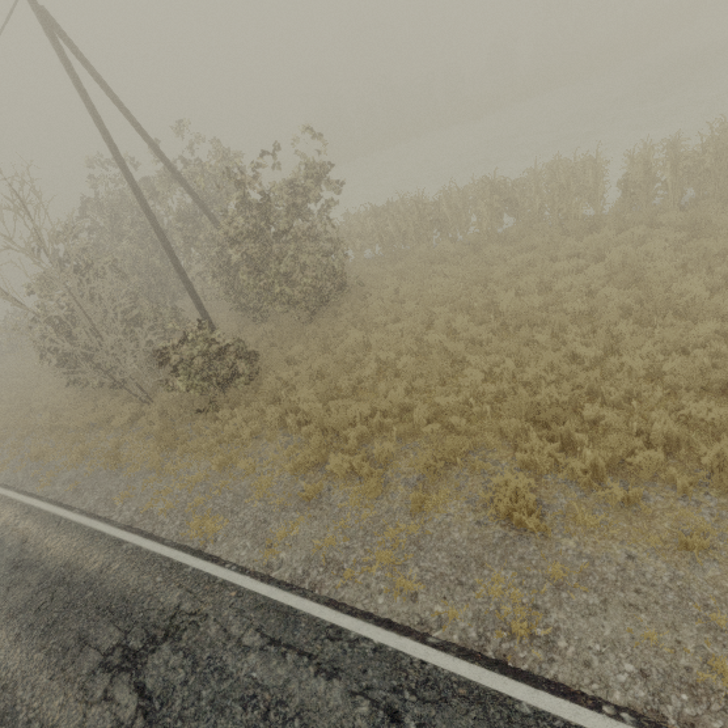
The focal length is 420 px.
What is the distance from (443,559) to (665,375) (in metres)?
5.43

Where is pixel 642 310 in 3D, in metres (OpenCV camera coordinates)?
(6.11, -1.17, 9.49)

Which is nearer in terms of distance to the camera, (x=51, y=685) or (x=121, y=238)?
(x=51, y=685)

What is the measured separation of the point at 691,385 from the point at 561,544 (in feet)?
12.6

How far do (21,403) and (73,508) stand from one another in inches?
428

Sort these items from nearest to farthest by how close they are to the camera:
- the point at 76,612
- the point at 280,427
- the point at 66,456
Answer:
1. the point at 76,612
2. the point at 280,427
3. the point at 66,456

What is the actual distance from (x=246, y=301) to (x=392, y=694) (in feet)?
44.4

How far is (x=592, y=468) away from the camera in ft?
21.7

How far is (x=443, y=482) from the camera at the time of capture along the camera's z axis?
7552 mm

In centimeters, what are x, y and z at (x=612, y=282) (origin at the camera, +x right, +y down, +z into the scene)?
(597, -198, 1038)

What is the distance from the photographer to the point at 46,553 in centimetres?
943

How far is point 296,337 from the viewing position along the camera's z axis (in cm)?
1436

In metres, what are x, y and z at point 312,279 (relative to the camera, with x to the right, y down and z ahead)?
(-1.64, -2.64, 13.04)

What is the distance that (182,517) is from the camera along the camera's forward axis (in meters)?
9.14

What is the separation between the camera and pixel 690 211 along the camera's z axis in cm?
1172

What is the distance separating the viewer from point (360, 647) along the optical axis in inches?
221

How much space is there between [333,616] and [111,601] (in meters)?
4.57

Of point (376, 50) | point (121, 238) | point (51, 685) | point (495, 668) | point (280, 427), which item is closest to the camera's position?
point (495, 668)

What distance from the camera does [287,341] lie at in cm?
1342

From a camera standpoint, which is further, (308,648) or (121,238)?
(121,238)
